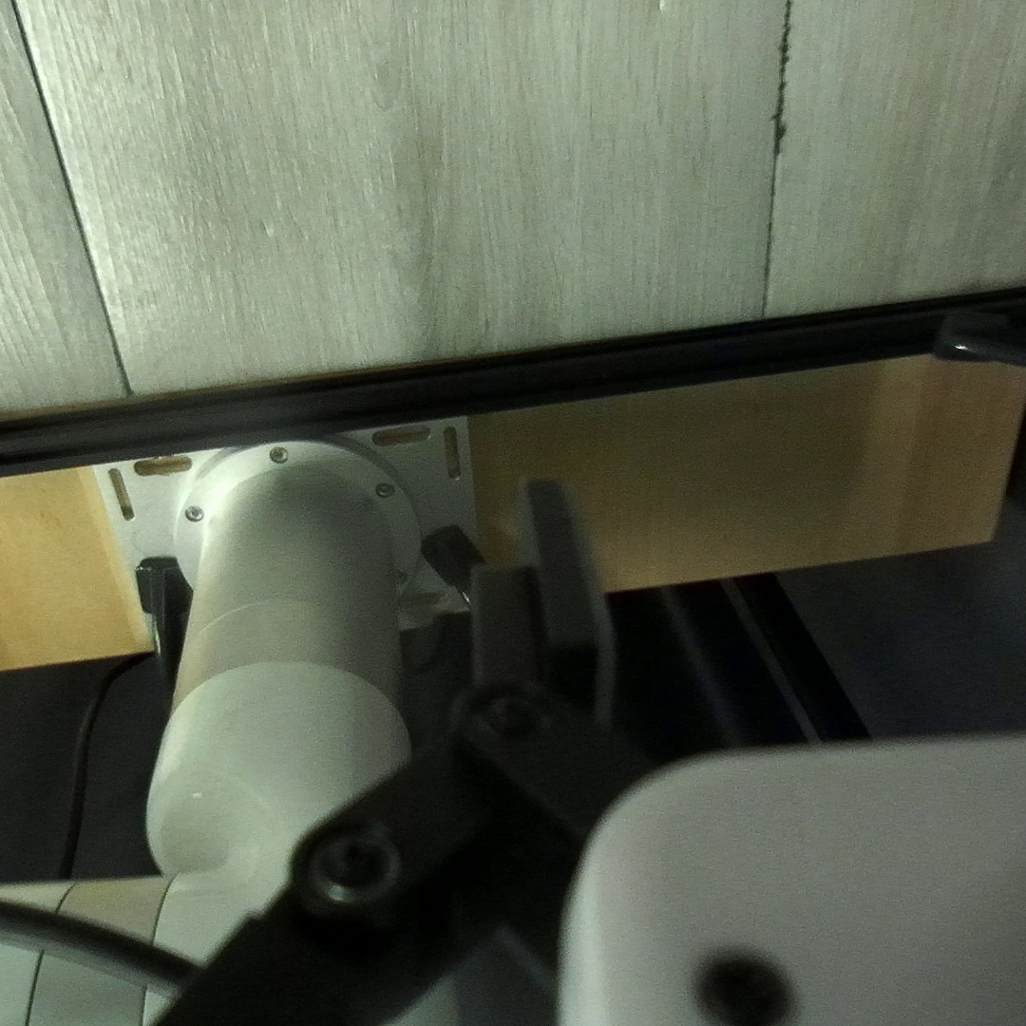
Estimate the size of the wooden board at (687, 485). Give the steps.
Real span ≈ 28.6 cm
Endpoints: (480, 513), (1016, 441)
Span in pixels = √((1016 - 480)² + (513 - 441)²) = 541 px
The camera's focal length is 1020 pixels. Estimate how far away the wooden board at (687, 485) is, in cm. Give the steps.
Distance = focal length · real span / span in pixels = 1020 · 28.6 / 541 = 53.9 cm
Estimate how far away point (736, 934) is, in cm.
7.1
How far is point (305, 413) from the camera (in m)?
0.501
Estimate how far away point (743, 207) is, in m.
0.462
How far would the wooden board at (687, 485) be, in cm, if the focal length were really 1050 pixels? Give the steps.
Distance = focal length · real span / span in pixels = 1050 · 28.6 / 541 = 55.5 cm
